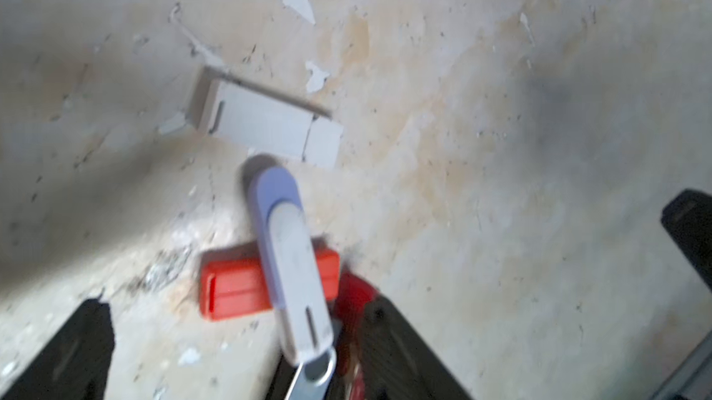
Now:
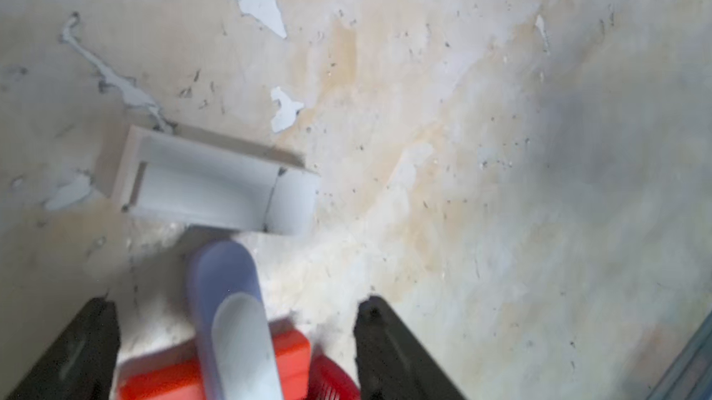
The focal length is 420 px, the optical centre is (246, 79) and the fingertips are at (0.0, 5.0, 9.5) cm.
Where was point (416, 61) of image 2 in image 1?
[416, 46]
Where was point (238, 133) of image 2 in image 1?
[283, 90]
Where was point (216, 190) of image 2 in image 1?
[268, 127]
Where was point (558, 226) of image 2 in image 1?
[555, 195]
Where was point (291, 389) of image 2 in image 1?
[328, 287]
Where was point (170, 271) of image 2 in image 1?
[236, 187]
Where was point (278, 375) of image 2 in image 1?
[318, 274]
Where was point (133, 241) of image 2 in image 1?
[212, 162]
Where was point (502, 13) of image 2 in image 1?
[488, 10]
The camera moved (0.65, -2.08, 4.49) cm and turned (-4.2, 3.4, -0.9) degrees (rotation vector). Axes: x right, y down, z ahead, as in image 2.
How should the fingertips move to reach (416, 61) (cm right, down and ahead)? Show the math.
In image 1: (416, 46)
Lens distortion: small
Corrected for the turn = (416, 46) rotated by (4.2, -3.4, 0.9) degrees = (390, 18)
Parallax in y = 18 − 61 = -43 px
Pixels from centre = 18 − 79 = -61 px
Depth = (focal length × move down − pixels from centre × move ahead) / parallax = (420 × (-2.08) − (-61) × 4.49) / (-43) = (-873.6 − (-273.89)) / (-43) = -599.71 / (-43) = 13.9 cm
Right of the camera = (x − centre x) × depth / focal length = (416 − 246) × 13.9 / 420 = 5.6 cm
Down from the camera = (y − centre y) × depth / focal length = (61 − 79) × 13.9 / 420 = -0.6 cm
Offset = (right, down, depth) − fingertips = (5.6, -0.6, 13.9) − (0.0, 5.0, 9.5) = (5.6, -5.6, 4.4) cm
Between the fingers? no
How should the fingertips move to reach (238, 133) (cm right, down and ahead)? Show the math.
In image 1: (283, 90)
Lens distortion: small
Corrected for the turn = (283, 90) rotated by (4.2, -3.4, 0.9) degrees = (258, 60)
Parallax in y = 60 − 133 = -73 px
Pixels from centre = 60 − 79 = -19 px
Depth = (focal length × move down − pixels from centre × move ahead) / parallax = (420 × (-2.08) − (-19) × 4.49) / (-73) = (-873.6 − (-85.31)) / (-73) = -788.29 / (-73) = 10.8 cm
Right of the camera = (x − centre x) × depth / focal length = (238 − 246) × 10.8 / 420 = -0.2 cm
Down from the camera = (y − centre y) × depth / focal length = (133 − 79) × 10.8 / 420 = 1.4 cm
Offset = (right, down, depth) − fingertips = (-0.2, 1.4, 10.8) − (0.0, 5.0, 9.5) = (-0.2, -3.6, 1.3) cm
Between the fingers? no
